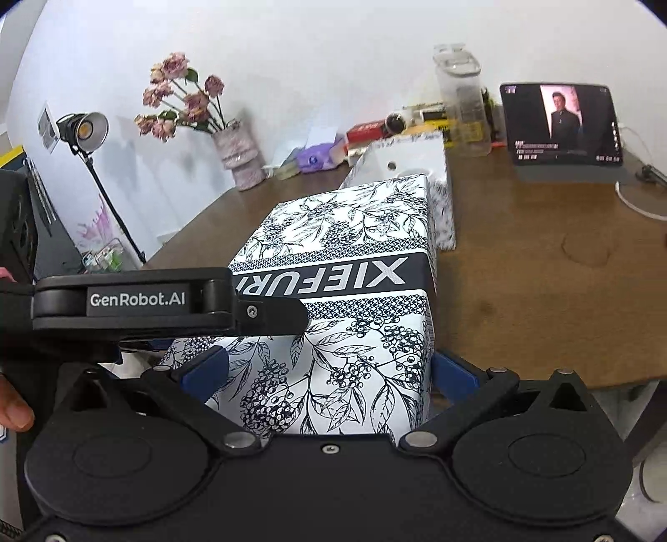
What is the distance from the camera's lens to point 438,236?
0.39 meters

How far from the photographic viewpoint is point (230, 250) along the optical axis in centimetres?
64.3

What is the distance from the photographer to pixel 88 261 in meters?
1.77

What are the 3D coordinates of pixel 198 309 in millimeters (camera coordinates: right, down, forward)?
(-37, 10, 82)

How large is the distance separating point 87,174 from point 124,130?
65.4 cm

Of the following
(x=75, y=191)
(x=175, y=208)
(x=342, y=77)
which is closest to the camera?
(x=342, y=77)

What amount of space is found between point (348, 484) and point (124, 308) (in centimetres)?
6.6

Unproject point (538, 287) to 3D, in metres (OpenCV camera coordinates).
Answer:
(0.237, 0.016, 0.294)

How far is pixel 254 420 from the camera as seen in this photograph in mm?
112

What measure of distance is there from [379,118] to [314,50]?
286 millimetres

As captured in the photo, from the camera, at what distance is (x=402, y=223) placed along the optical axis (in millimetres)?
184

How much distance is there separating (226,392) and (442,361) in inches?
3.66

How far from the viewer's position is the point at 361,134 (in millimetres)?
782

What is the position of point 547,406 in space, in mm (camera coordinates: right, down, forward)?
(57, 34, 60)

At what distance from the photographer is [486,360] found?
0.26 m

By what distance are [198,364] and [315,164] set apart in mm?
863

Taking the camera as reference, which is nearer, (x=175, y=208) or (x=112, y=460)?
(x=112, y=460)

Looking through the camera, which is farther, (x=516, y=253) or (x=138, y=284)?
(x=516, y=253)

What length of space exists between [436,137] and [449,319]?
1.310ft

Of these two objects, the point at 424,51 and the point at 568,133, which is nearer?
the point at 568,133

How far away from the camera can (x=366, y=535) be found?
0.108ft

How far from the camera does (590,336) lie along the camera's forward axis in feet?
0.72

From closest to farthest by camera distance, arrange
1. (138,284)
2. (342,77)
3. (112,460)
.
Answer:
(112,460), (138,284), (342,77)
